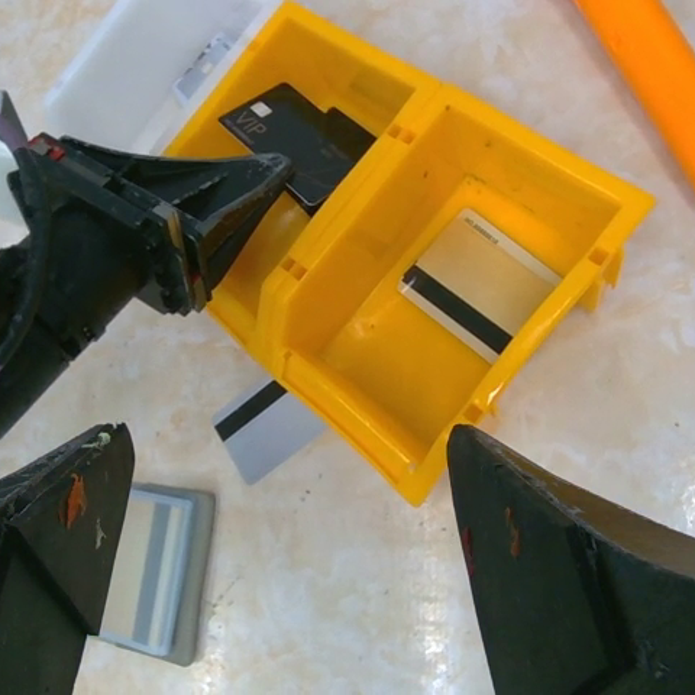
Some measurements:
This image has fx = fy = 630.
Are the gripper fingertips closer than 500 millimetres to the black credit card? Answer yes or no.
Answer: Yes
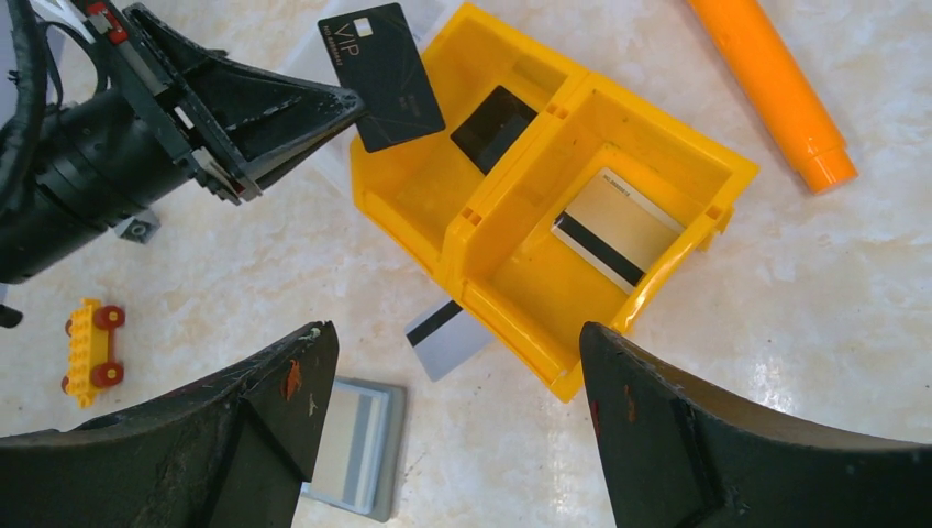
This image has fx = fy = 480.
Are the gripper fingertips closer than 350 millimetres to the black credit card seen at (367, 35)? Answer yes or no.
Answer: Yes
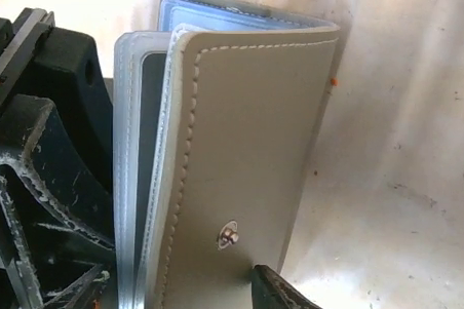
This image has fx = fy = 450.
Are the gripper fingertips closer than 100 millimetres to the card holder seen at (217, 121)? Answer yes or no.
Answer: Yes
